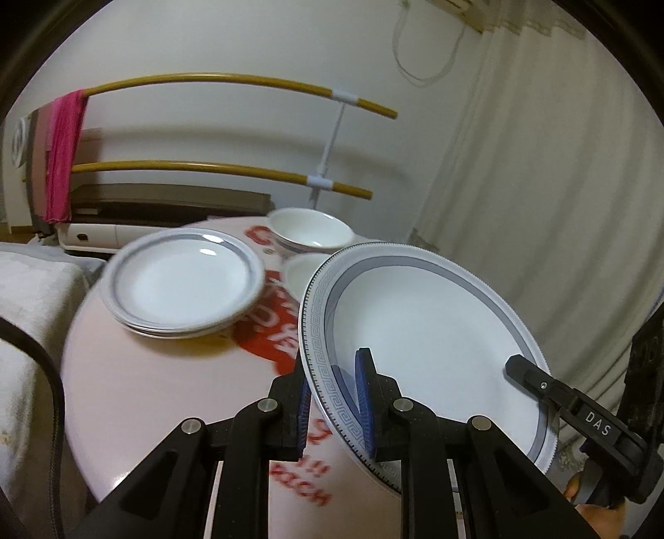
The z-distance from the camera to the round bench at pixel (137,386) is 7.4 inches.
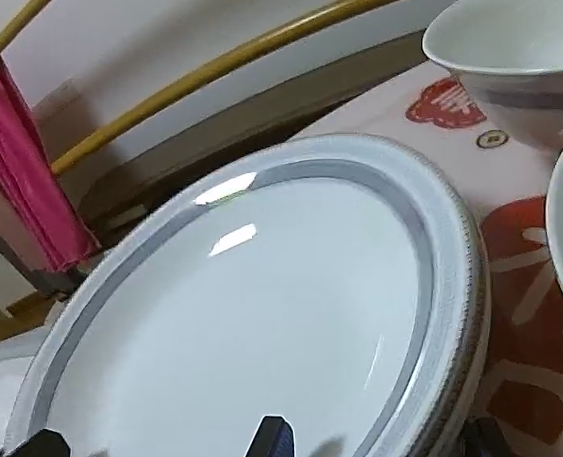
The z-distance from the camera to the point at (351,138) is 7.5 inches.
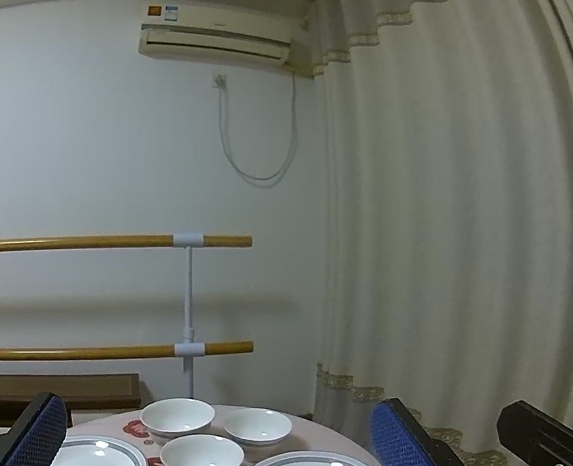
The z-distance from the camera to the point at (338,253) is 66.3 inches.
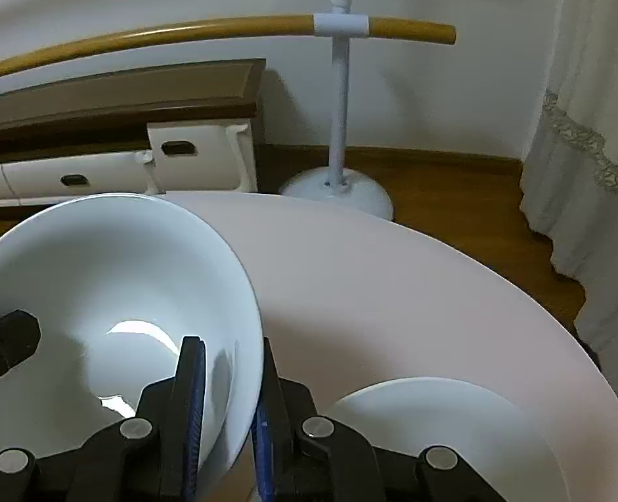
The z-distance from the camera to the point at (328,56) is 46.5 inches.
